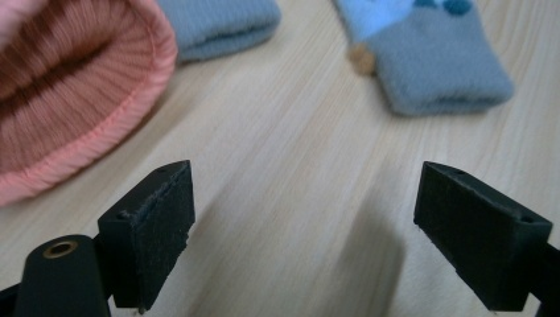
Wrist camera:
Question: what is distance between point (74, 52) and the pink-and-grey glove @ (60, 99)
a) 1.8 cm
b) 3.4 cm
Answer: a

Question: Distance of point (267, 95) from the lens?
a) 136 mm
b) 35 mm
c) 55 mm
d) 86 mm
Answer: a

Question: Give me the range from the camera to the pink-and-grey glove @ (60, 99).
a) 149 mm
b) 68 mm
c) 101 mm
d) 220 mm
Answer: c

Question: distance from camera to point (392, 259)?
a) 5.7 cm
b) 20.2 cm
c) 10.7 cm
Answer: c

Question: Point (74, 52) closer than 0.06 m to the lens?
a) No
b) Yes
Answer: a

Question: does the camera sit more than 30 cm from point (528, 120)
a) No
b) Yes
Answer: a

